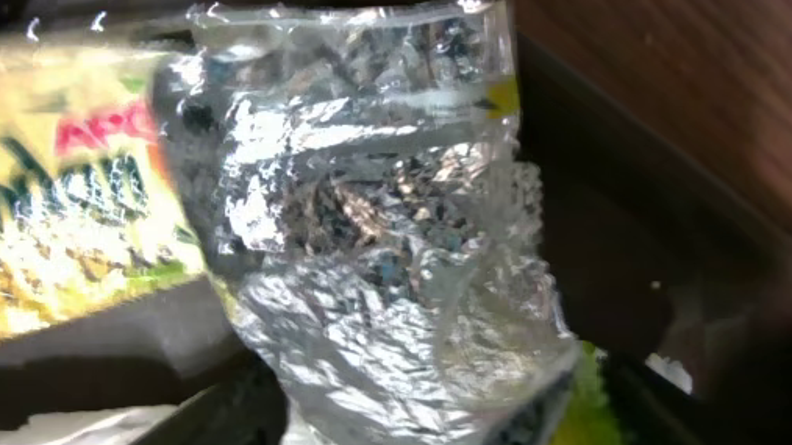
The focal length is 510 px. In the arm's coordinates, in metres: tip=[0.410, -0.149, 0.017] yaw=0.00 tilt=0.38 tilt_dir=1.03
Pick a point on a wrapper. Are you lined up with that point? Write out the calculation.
Wrapper: at (63, 238)
Where the gripper would land: (431, 380)
Error right in the picture ≈ -0.064 m
Error up in the picture ≈ 0.028 m
Picture right, in the arm's axes = (cos(yaw), sin(yaw)) = (cos(0.00), sin(0.00)) = (1.000, 0.000)
Picture up, in the arm's axes = (-sin(yaw), cos(yaw)) = (0.000, 1.000)
Move = error right × picture right + error up × picture up = -0.064 × (1.000, 0.000) + 0.028 × (0.000, 1.000) = (-0.064, 0.028) m
New position = tip + move = (0.410, -0.149) + (-0.064, 0.028) = (0.346, -0.121) m
Length of the move = √((-0.064)² + 0.028²) = 0.070 m
Lined up (within 0.02 m)? 0.070 ≥ 0.02, so no
